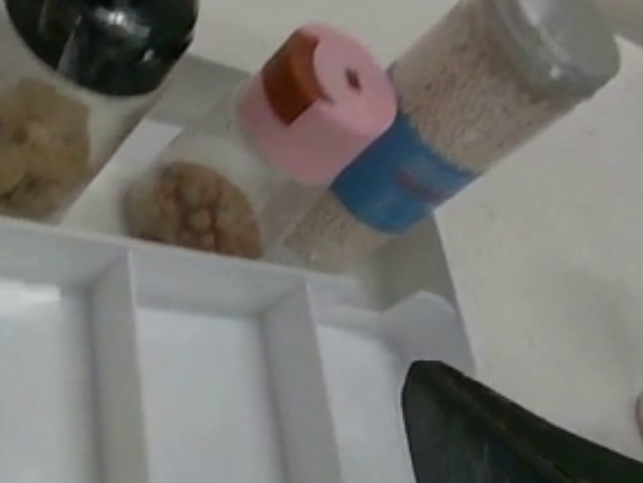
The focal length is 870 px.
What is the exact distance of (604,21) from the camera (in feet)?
1.146

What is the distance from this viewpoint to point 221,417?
333 millimetres

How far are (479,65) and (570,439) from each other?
23.6cm

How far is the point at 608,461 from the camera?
10.0 cm

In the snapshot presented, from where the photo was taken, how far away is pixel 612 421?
1.654ft

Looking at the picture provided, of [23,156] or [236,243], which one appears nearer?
[23,156]

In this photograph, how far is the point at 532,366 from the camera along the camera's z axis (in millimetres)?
483

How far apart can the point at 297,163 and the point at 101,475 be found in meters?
0.127

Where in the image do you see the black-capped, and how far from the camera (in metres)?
[85,30], 0.242 metres

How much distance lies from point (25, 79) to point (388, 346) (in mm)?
218

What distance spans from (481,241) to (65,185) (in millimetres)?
280

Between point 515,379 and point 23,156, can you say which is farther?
point 515,379

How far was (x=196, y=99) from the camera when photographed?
1.286 feet

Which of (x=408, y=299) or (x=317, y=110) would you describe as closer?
(x=317, y=110)

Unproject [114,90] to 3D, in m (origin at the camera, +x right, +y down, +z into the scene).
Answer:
(-0.063, -0.046, 0.259)

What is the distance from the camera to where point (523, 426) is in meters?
0.111

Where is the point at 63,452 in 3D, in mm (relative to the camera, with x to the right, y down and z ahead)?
(-88, 72, 284)

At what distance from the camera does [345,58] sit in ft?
1.021
